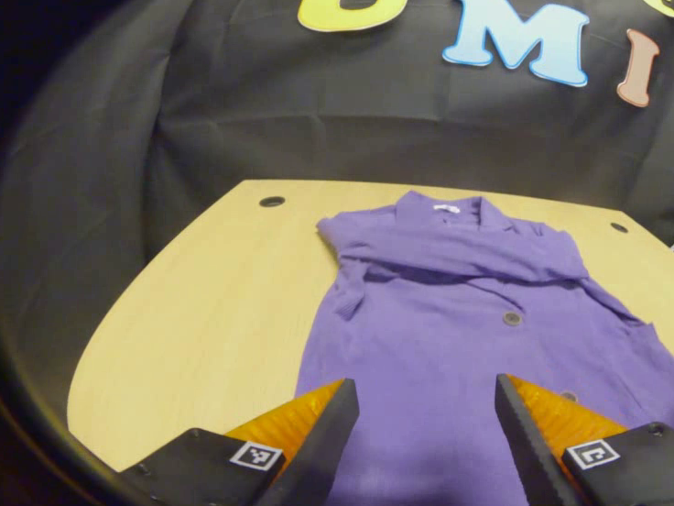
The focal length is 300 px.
Give me the depth of the spot at x=589, y=78.
[1] 41.9cm
[2] 11.9cm
[3] 6.3cm
[4] 22.4cm
-> 1
Is it the case that the spot at x=391, y=280 is closer to the camera than the spot at x=417, y=221?
[1] Yes
[2] No
-> 1
Say the depth of the spot at x=531, y=339.
[1] 25.7cm
[2] 16.4cm
-> 1
Do you think the spot at x=634, y=98 or the spot at x=255, y=400 is closer to the camera?
[1] the spot at x=255, y=400
[2] the spot at x=634, y=98
-> 1
